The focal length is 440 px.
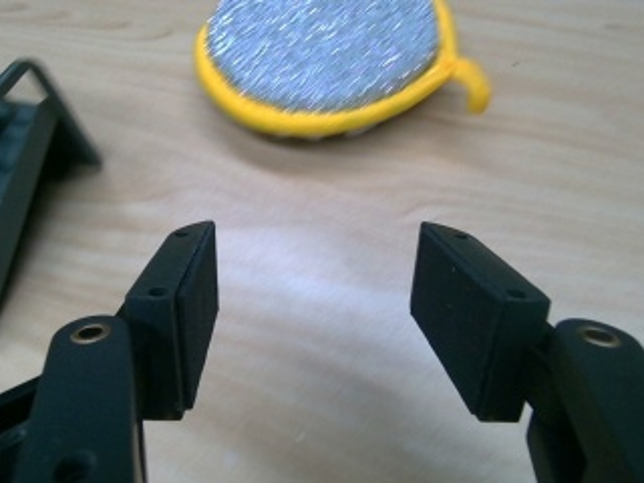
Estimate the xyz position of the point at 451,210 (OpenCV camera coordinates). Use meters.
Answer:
(0.050, -0.012, 0.176)

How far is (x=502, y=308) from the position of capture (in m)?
0.074

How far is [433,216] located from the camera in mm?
174

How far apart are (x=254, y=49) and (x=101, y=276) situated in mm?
115

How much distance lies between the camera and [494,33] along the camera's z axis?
9.00 inches

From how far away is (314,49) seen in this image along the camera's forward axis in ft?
0.604

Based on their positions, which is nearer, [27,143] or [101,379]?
[101,379]

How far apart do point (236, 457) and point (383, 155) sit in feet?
0.425

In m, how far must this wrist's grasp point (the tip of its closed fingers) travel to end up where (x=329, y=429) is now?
0.057

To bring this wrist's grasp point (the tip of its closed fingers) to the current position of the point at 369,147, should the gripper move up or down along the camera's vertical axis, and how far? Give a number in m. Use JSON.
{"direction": "up", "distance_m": 0.047}

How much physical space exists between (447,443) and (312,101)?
129 mm

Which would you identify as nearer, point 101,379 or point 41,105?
point 101,379

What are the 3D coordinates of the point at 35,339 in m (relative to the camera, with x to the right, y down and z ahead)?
(-0.107, 0.037, 0.153)

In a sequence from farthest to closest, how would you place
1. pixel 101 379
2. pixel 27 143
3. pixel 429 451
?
pixel 27 143 → pixel 429 451 → pixel 101 379

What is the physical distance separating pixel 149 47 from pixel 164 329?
0.223 metres

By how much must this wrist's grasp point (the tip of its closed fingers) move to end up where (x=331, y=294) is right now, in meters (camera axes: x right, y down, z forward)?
(0.005, 0.013, 0.046)

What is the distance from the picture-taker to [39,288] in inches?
6.45

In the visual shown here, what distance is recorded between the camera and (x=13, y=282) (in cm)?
16.6

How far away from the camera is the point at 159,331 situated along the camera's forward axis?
7.0cm

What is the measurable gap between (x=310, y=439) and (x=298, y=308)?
0.043 m

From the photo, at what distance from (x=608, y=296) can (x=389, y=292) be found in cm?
7.2

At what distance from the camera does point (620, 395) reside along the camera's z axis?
0.060 metres

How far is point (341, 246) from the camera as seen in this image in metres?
0.169

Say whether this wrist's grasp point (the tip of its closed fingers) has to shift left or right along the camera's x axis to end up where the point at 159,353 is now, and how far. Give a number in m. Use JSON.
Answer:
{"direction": "left", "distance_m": 0.025}

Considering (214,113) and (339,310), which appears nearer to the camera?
(339,310)

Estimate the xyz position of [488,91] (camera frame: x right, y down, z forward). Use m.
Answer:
(0.062, -0.057, 0.171)

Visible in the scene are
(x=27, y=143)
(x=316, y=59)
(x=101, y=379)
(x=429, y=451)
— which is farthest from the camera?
(x=316, y=59)
